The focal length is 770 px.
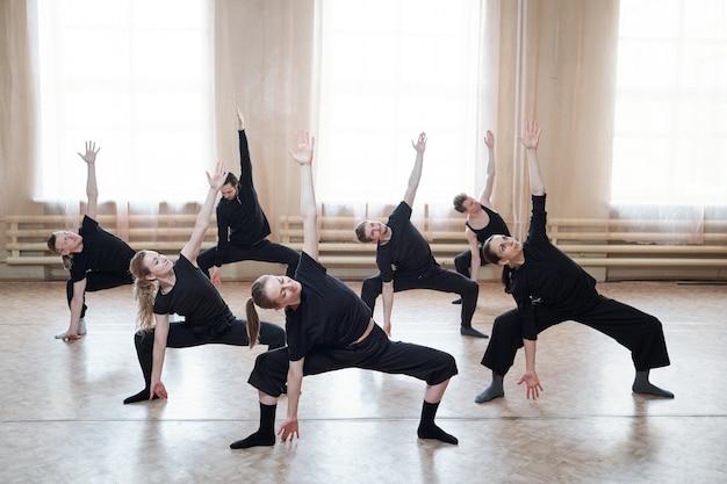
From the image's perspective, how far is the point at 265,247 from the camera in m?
5.74

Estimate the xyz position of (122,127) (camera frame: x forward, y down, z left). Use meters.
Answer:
(7.14, -1.07, 2.23)

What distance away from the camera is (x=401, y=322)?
581cm

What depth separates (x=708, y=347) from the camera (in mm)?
5094

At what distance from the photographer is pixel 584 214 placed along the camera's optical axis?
7492mm

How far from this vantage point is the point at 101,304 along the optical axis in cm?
635

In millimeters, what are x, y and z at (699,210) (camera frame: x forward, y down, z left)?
(7406, -301, -3232)

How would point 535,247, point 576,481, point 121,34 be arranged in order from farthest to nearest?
point 121,34 > point 535,247 > point 576,481

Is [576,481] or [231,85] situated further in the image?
[231,85]

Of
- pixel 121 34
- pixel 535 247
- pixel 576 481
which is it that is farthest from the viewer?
pixel 121 34

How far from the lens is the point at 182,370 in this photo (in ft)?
14.7

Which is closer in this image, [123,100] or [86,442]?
[86,442]

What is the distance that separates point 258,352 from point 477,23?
13.2 feet

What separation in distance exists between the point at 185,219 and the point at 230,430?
402cm

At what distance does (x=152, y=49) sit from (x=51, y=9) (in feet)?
3.18

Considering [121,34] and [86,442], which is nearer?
[86,442]

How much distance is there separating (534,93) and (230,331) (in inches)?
175

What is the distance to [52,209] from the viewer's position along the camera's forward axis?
7.24 meters

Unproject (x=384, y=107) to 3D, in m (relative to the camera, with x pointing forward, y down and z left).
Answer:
(7.29, -1.27, -0.20)

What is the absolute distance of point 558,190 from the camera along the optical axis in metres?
7.47

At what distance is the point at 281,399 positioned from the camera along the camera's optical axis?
4000 mm

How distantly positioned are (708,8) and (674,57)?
0.54 m

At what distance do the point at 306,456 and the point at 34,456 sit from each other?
115 cm
